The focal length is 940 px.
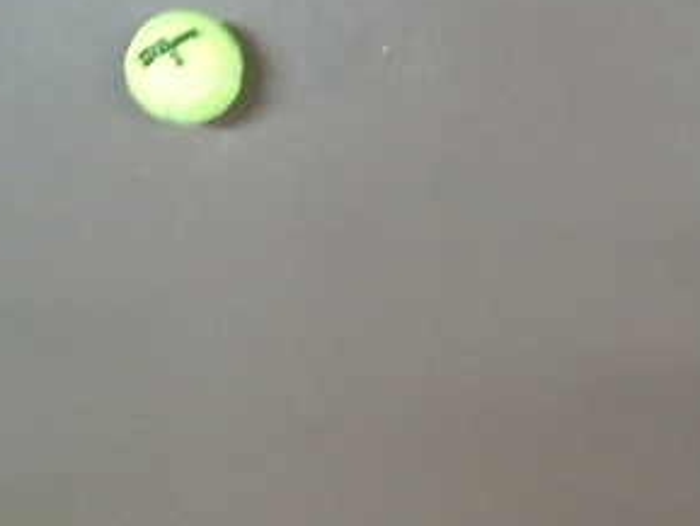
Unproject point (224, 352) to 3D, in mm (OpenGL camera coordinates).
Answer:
(-83, -61, -664)

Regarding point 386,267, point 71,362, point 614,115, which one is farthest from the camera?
point 71,362

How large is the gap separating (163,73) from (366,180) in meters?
0.142

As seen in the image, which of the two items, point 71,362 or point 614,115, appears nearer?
point 614,115

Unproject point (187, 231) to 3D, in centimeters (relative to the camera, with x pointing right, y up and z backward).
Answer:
(-10.6, 2.1, -65.5)

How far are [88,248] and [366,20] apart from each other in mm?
243

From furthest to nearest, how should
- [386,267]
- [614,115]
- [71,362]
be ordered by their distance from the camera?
1. [71,362]
2. [386,267]
3. [614,115]

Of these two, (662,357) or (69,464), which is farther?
(69,464)

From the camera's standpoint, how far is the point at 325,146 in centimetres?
62.9

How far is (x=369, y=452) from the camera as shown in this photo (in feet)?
2.156

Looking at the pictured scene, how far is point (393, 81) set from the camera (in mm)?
615

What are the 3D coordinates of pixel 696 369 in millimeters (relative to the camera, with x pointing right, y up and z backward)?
(233, -73, -608)

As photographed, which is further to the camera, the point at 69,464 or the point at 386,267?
the point at 69,464

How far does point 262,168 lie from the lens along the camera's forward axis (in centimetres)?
63.9

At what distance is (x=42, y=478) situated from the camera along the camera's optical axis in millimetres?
702

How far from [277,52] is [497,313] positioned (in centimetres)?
22.5

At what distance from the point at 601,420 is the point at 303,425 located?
20.5cm

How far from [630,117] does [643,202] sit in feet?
0.185

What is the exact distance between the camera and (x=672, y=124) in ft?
1.925

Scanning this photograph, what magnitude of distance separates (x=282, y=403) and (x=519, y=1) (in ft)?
1.029

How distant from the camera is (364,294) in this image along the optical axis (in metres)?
0.640

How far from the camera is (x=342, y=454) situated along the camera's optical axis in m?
0.661

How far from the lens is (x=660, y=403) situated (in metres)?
0.616
